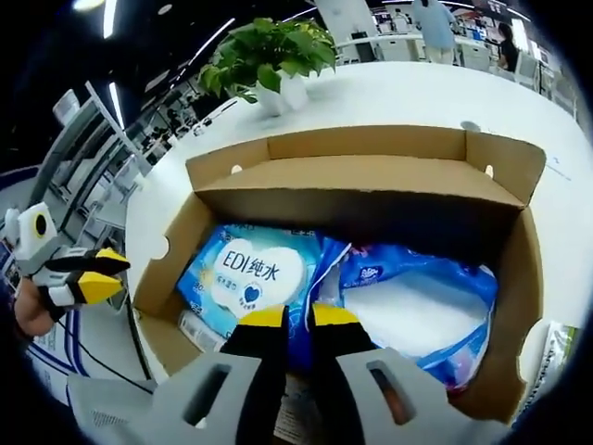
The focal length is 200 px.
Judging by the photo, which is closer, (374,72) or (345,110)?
(345,110)

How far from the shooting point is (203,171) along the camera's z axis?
0.208m

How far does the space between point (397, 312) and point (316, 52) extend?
1.633ft

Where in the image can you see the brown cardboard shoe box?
(278, 158)

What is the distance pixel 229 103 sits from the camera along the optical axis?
45.56 inches

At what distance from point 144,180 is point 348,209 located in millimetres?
1256

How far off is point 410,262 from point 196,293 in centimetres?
19.8

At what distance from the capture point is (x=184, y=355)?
0.372ft

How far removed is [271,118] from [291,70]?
18.4 cm

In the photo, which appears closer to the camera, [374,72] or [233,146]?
[233,146]

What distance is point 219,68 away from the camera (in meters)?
0.353

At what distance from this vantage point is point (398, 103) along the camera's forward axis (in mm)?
311

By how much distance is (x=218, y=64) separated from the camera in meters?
0.343

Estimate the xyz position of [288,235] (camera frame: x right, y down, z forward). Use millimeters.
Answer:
(-7, 14, 164)

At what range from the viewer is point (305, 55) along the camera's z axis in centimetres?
33.6

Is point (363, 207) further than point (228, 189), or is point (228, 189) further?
point (228, 189)

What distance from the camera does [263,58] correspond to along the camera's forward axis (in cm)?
32.4

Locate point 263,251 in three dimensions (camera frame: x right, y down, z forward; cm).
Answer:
(-2.9, 2.9, 16.7)
